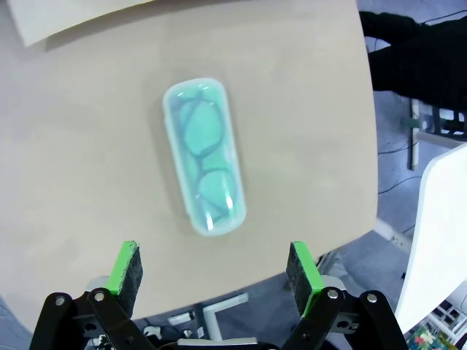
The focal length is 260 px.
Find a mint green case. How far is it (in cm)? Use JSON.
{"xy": [197, 116], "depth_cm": 24.7}
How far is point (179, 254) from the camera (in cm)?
30.6
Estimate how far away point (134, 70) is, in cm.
23.6
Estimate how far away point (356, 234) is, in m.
0.377
